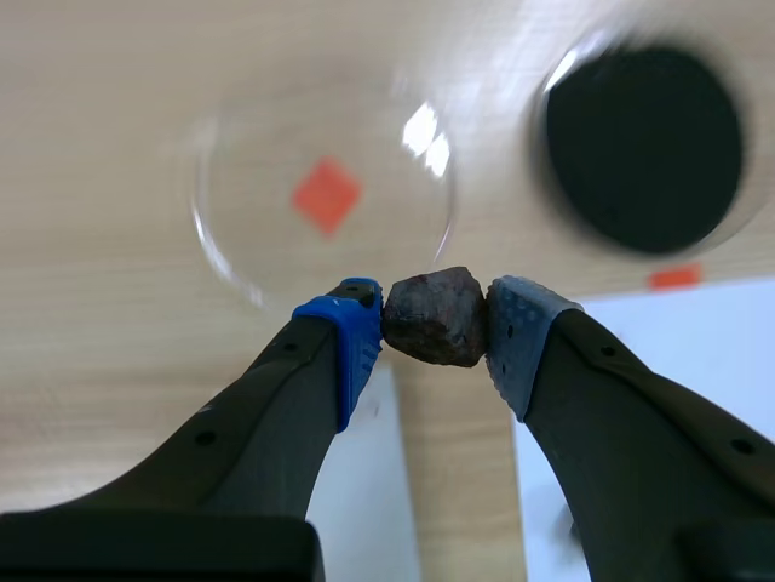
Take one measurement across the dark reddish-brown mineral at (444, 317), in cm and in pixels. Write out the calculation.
Actual size ≈ 2.7 cm
Edges: (383, 317), (486, 317)
Size in the image = 486 - 383 = 103 px
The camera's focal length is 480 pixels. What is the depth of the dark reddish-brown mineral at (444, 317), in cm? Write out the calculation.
Depth = focal length · actual size / size in the image = 480 · 2.7 / 103 = 12.6 cm
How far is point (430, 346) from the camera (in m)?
0.121
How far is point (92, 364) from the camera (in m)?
0.158
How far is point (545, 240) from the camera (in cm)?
16.8
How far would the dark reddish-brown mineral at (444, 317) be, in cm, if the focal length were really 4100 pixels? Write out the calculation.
Depth = focal length · actual size / size in the image = 4100 · 2.7 / 103 = 107.5 cm
